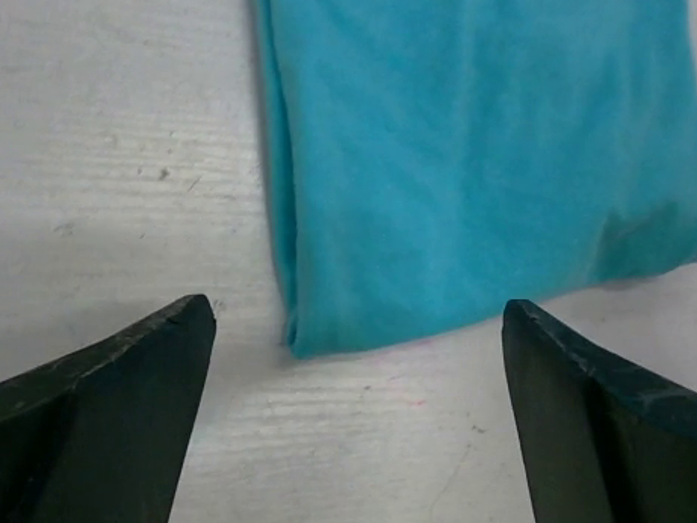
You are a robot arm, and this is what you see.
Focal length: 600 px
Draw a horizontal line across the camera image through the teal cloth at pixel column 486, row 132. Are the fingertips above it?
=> No.
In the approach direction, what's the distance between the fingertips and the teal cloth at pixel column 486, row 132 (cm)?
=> About 8.7 centimeters.
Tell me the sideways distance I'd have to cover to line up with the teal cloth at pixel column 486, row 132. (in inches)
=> Right by 1.8 inches.
